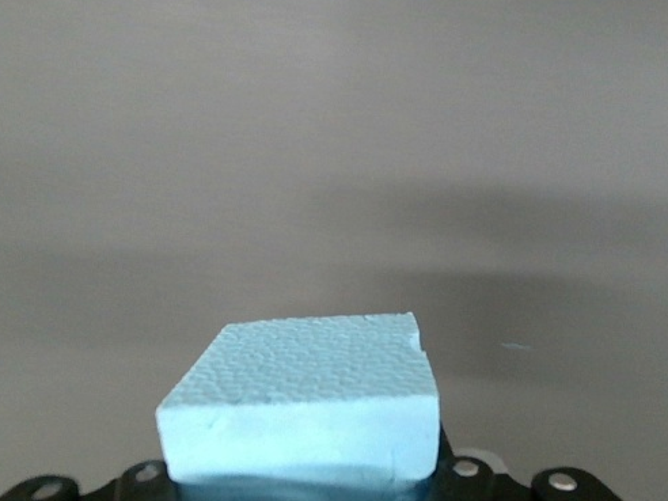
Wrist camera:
### Which is the closer of the two, point column 221, row 198 or the blue block at column 304, row 405? Answer in a sentence.
Depth-wise, of point column 221, row 198 and the blue block at column 304, row 405, the nearer is the blue block at column 304, row 405.

### Determine the distance from the blue block at column 304, row 405 to point column 106, row 425. (Unit: mm) Reply in plain English.
Straight-line distance, the blue block at column 304, row 405 to point column 106, row 425: 335 mm.

### Tell me the distance between the camera and point column 374, row 207. (Unit: mm) Answer in a sentence.
The depth of point column 374, row 207 is 326 mm.

### Which object, point column 126, row 145 or point column 293, row 342, has more distance to the camera? Answer in a sentence.
Of point column 126, row 145 and point column 293, row 342, the camera is farther from point column 126, row 145.

### What's the distance from my viewpoint to point column 106, row 425, in mm? Answer in a sentence.
The estimated depth of point column 106, row 425 from the camera is 385 mm.

### Is the gap between the camera and point column 623, row 4 smaller than 370 mm?
yes

